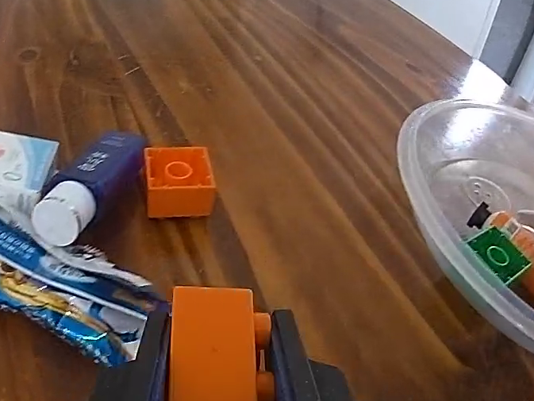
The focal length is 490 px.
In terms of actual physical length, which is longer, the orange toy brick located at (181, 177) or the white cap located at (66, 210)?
orange toy brick
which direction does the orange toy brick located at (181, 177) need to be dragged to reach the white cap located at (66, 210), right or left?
left
